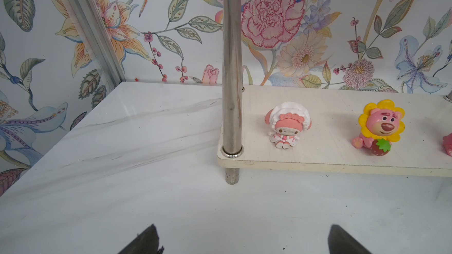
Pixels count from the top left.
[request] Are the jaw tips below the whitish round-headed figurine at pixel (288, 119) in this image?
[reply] yes
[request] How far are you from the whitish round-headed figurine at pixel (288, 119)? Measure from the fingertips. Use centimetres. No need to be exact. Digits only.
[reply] 15
